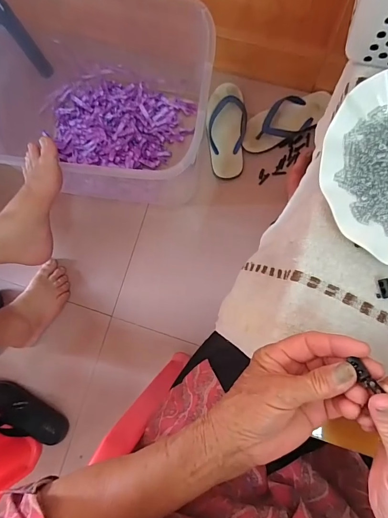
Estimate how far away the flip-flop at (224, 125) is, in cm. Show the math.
Edges: (226, 82), (226, 180)
True size: about 24.3 cm
Size in the image = 180 - 82 = 98 px
Focal length: about 330 px
Depth = focal length * true size / size in the image = 330 * 24.3 / 98 = 81.8 cm
